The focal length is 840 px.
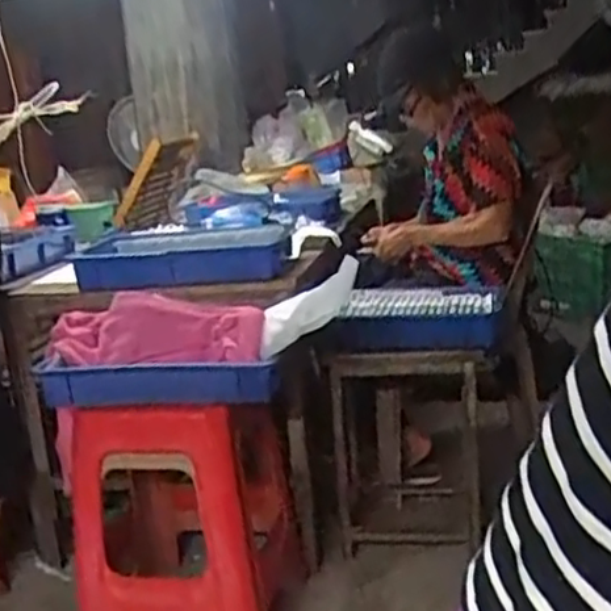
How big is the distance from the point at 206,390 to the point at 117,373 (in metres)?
0.148

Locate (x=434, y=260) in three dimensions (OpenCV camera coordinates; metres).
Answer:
(0.288, -0.100, 1.871)

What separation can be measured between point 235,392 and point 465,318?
1.713 ft

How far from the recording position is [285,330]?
1.324 m

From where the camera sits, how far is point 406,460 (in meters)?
2.019

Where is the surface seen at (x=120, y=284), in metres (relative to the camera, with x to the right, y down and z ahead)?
(-0.333, -0.038, 1.509)

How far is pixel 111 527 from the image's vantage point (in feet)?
5.641

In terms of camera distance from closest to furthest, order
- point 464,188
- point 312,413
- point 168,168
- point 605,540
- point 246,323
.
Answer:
point 605,540, point 246,323, point 312,413, point 464,188, point 168,168

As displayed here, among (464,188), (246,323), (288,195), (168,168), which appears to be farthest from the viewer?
(168,168)

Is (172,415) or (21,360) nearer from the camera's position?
(172,415)

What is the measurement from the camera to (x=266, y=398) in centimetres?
137.9

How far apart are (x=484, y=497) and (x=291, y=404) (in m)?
0.571

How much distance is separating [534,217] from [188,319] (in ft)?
2.889

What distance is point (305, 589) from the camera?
163.9 centimetres

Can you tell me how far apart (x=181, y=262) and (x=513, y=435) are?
3.296 feet

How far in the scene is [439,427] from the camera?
6.779ft

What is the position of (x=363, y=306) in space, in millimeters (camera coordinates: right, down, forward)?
(118, 3, 1705)

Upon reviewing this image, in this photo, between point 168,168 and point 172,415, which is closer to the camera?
point 172,415

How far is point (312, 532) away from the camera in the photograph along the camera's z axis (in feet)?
5.749

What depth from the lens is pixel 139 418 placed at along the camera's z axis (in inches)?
53.12

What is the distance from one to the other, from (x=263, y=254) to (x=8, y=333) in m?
0.552

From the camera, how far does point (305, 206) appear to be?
86.32 inches
